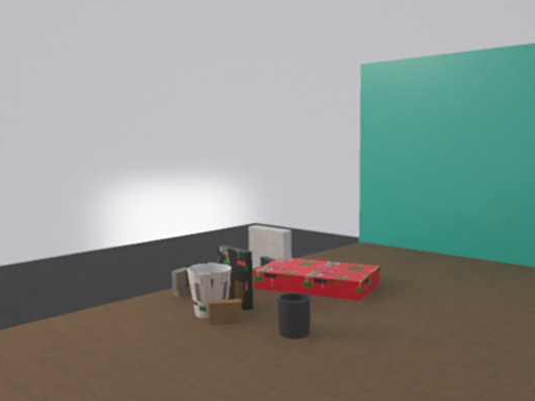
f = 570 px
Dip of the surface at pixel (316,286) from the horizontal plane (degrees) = 90
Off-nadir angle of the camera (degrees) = 83
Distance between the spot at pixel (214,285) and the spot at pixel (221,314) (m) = 0.050
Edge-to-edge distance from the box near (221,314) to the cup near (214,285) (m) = 0.010
